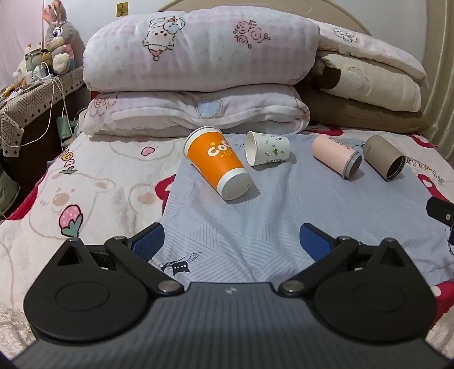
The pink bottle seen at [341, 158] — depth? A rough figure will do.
15 inches
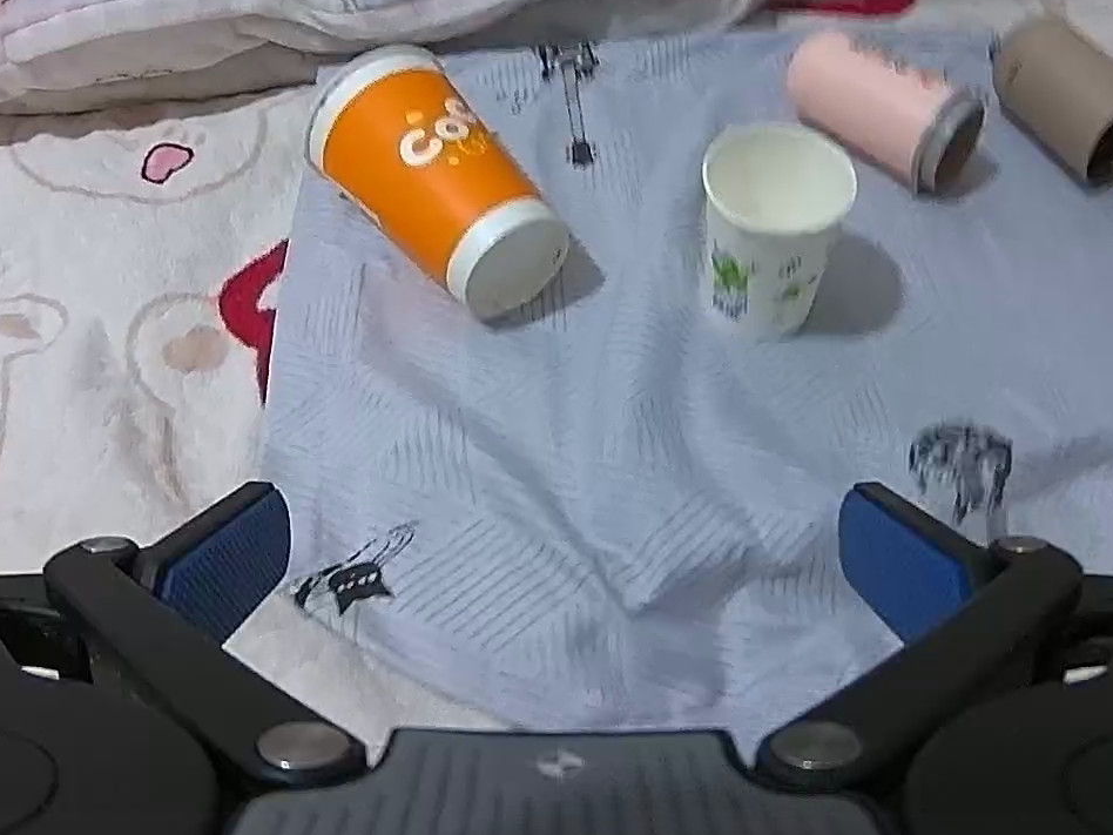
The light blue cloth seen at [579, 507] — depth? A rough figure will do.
13 inches
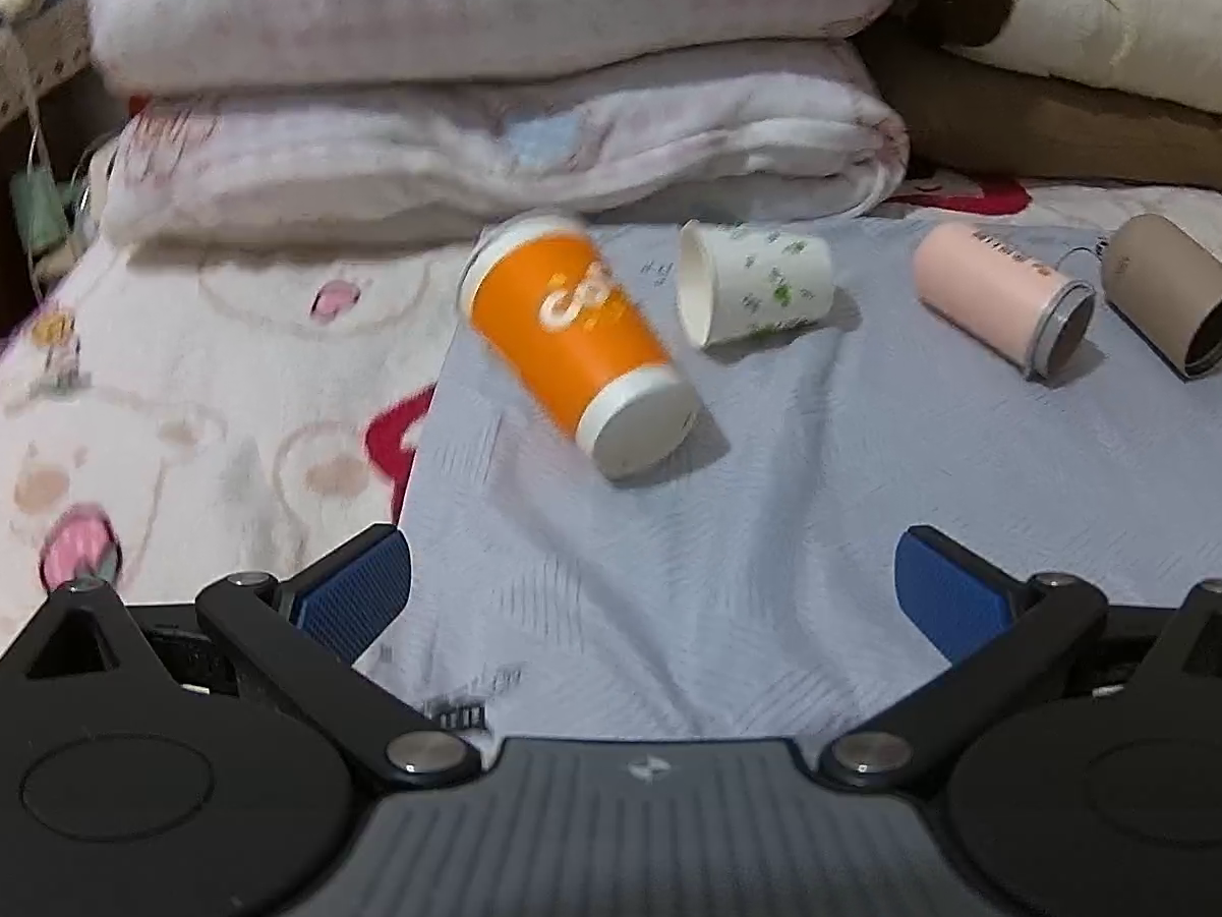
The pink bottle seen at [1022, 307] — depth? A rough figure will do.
16 inches
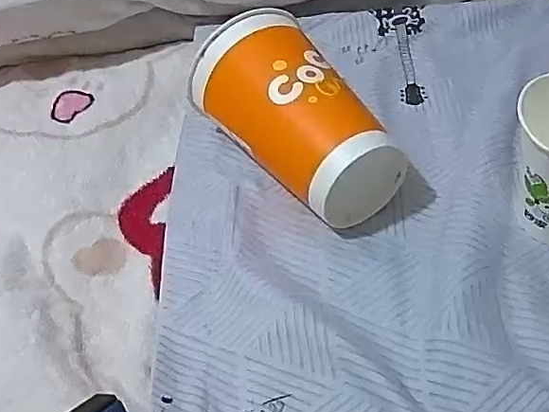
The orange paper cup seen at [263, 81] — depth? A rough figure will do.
16 inches
